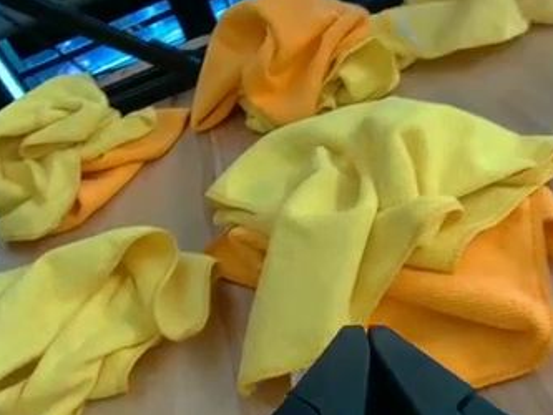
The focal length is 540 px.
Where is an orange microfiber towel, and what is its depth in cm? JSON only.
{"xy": [289, 34], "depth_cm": 46.7}
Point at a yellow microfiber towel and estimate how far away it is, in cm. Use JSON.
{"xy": [62, 319], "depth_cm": 34.3}
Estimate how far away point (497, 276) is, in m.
0.28
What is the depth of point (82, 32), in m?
0.60
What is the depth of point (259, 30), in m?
0.48
